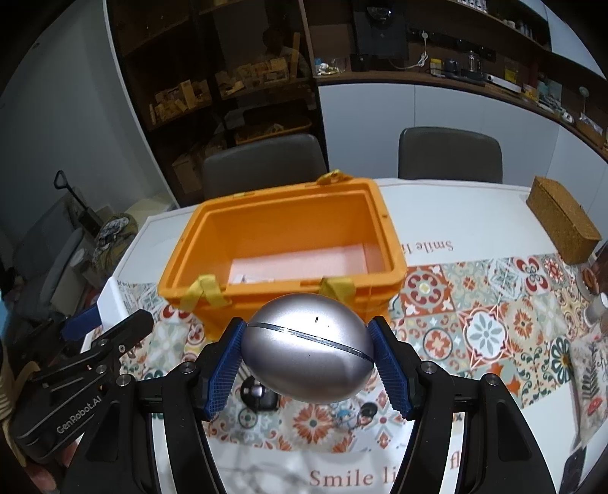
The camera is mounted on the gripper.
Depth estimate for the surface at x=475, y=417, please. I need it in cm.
5.2 cm.
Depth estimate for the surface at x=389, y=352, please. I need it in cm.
8.4 cm.
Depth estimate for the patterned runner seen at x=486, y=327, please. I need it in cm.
28.6 cm.
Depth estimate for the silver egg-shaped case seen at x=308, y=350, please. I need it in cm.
9.1 cm.
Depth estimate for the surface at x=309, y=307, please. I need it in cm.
10.2 cm.
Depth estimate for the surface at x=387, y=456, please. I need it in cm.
20.6 cm.
